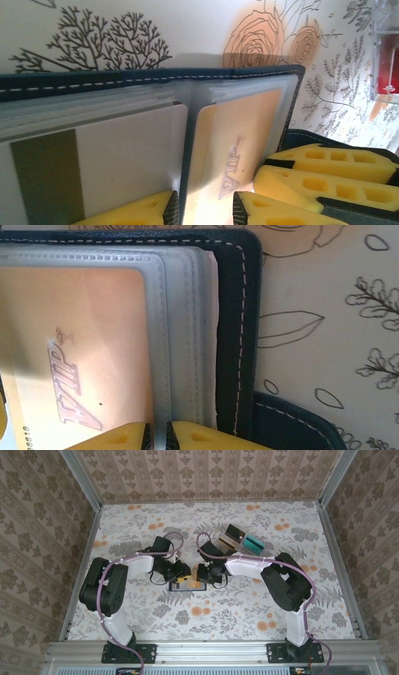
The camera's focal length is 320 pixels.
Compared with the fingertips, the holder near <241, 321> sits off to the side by two centimetres right.
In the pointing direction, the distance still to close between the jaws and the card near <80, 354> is one centimetre.
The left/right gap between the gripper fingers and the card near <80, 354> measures two centimetres left.
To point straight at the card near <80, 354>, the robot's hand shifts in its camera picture up.
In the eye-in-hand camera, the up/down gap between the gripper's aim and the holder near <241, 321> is four centimetres up.
